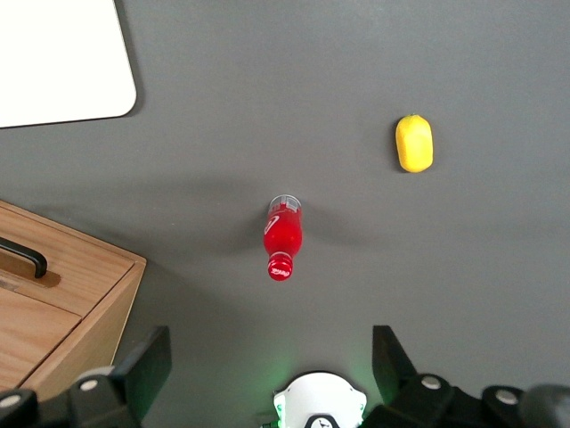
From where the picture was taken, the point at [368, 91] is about 0.489 meters away.
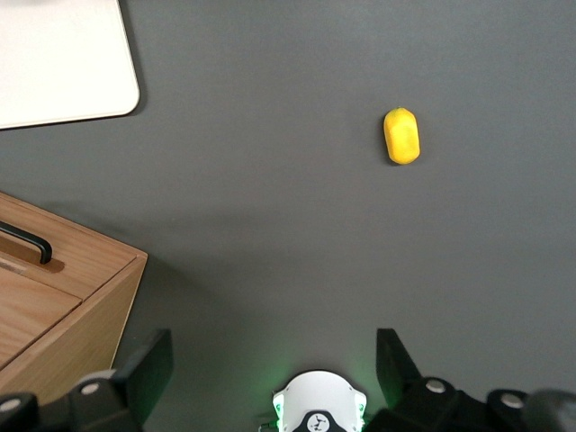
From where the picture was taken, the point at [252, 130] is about 0.547 meters away.
